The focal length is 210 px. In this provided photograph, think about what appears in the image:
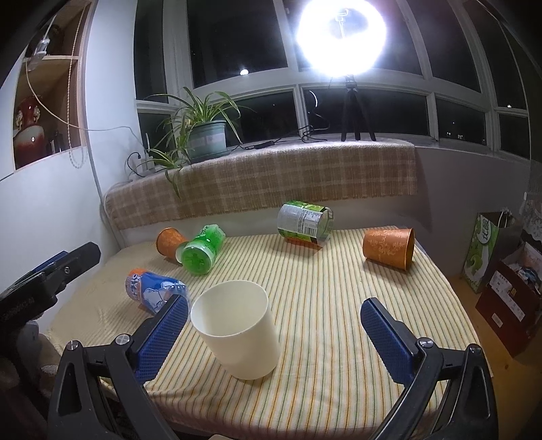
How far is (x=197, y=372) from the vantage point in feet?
0.655

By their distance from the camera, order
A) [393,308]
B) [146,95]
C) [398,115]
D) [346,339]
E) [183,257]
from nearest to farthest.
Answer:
[346,339] < [393,308] < [183,257] < [146,95] < [398,115]

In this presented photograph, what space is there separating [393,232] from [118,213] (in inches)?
29.35

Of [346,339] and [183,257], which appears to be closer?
[346,339]

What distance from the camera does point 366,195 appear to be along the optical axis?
17.75 inches

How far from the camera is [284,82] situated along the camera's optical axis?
3.063ft

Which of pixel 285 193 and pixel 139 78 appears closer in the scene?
pixel 285 193

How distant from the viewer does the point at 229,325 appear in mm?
212

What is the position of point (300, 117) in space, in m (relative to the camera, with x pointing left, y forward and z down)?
(-0.160, 1.038, -0.659)

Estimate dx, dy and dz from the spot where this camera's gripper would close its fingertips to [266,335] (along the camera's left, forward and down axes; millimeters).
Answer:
(6, 41, 53)

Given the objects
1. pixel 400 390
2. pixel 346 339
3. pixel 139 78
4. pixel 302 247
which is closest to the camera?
pixel 400 390

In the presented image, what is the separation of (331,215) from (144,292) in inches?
14.73

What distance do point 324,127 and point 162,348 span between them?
124.4 cm

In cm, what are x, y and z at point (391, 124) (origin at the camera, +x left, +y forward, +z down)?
(-73.1, 99.7, -67.4)

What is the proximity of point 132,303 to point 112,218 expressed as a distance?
40.5 centimetres

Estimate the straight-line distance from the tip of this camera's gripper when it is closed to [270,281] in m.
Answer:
0.220

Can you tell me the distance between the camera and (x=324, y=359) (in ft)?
0.660

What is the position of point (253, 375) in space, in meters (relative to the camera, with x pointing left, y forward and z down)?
(0.019, 0.181, 0.146)

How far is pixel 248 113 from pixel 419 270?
3.850 ft

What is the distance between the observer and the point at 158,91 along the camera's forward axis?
88.1cm

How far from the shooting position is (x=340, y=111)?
1.008 meters

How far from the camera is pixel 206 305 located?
194 mm

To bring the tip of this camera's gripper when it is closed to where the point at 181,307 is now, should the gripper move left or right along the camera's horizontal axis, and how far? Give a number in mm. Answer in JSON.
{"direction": "left", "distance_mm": 51}

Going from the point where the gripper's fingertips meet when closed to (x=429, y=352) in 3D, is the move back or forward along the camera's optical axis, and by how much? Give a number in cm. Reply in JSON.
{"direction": "back", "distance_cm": 7.7}

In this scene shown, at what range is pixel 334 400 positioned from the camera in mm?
150

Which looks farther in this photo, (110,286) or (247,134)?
(247,134)

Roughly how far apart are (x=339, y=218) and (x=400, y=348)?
0.447 meters
